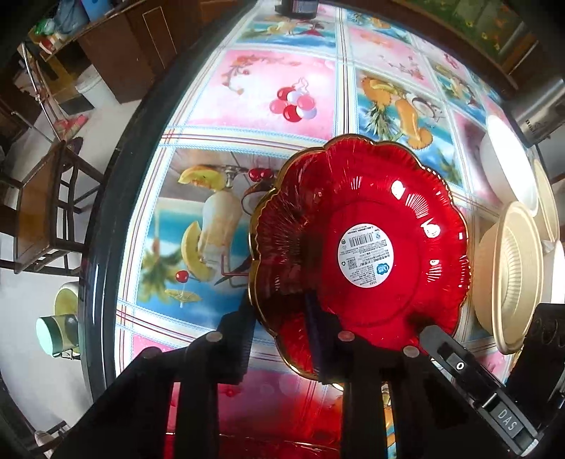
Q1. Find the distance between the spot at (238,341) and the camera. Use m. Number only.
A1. 0.078

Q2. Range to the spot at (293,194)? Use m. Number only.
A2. 0.123

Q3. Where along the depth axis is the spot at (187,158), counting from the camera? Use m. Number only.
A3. 0.147

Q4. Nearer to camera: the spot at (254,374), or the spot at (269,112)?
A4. spot at (254,374)

